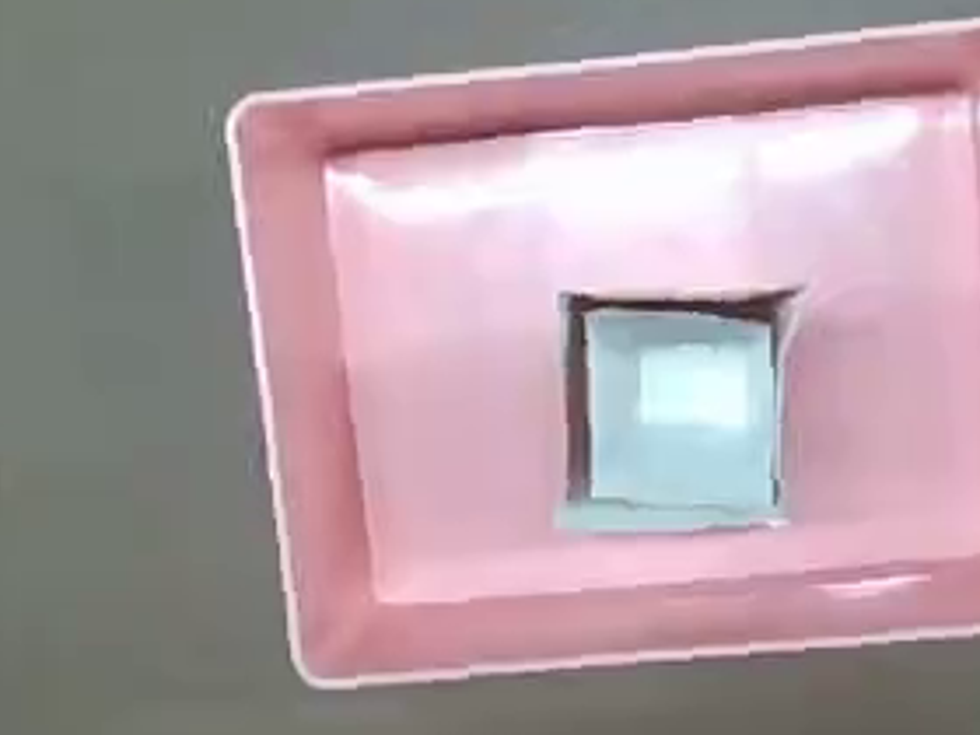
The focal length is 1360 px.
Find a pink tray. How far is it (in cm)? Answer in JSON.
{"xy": [421, 215], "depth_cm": 63.0}
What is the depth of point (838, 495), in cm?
63.7
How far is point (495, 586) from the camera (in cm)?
64.8
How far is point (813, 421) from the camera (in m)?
0.634
